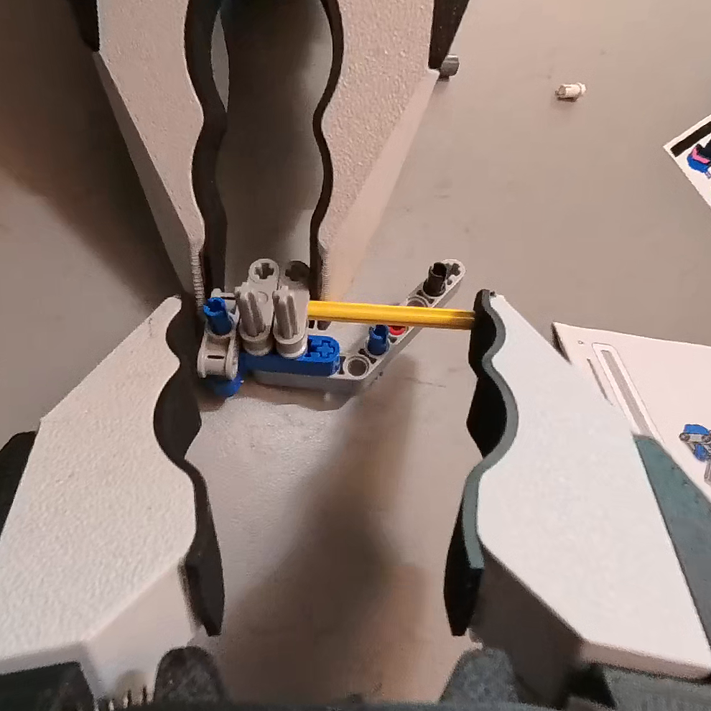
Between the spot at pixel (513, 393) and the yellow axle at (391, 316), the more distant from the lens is the yellow axle at (391, 316).
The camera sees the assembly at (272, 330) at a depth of 14 cm.
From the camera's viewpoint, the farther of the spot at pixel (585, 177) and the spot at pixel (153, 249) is the spot at pixel (585, 177).
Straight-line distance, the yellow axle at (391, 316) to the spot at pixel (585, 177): 14 cm.
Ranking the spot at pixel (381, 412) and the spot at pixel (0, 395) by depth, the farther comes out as the spot at pixel (381, 412).
